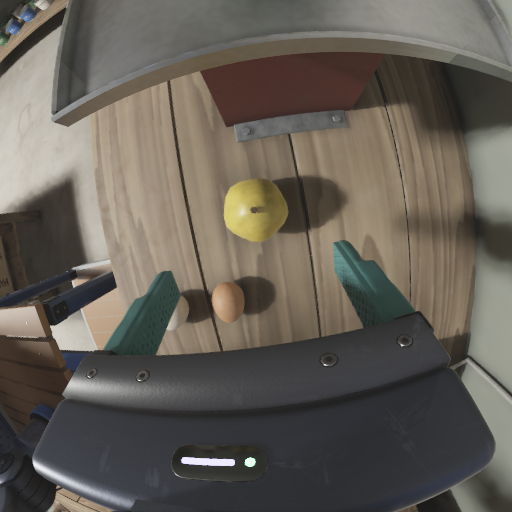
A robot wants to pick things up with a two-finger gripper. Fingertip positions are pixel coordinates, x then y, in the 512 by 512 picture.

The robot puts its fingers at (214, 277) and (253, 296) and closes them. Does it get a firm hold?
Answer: Yes

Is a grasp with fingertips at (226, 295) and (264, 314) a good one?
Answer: No

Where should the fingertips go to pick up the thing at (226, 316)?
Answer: [[209, 299], [252, 297]]

